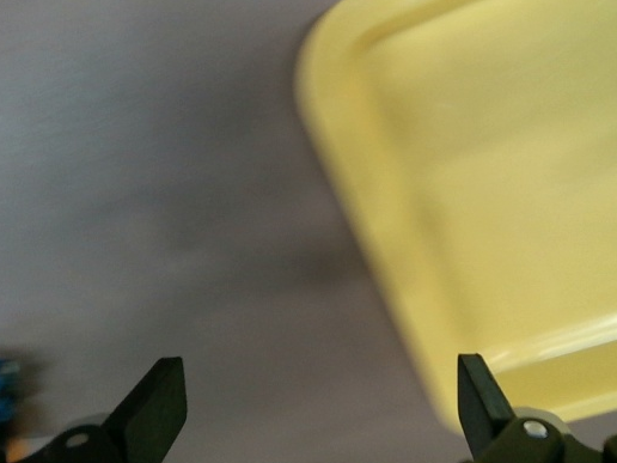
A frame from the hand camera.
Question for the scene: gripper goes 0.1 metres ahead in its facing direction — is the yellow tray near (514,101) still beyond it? No.
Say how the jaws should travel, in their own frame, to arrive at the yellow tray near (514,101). 8.7 centimetres right; 9.7 centimetres up; 6.3 centimetres forward.
